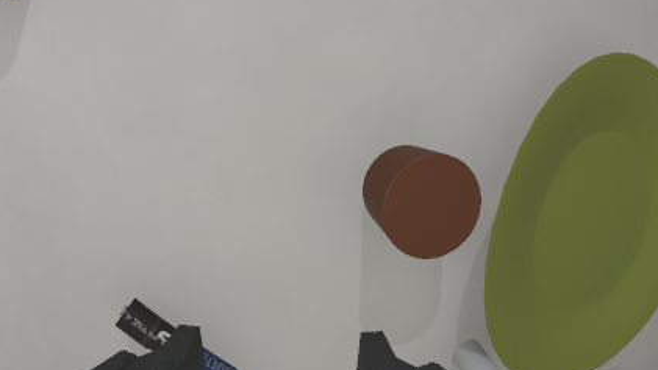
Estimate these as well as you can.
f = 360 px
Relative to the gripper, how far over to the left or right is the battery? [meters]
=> left by 0.061
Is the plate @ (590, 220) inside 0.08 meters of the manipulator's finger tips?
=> nope
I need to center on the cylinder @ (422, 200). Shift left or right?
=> right
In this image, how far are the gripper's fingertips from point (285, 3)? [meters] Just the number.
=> 0.147
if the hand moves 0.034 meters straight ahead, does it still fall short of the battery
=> nope
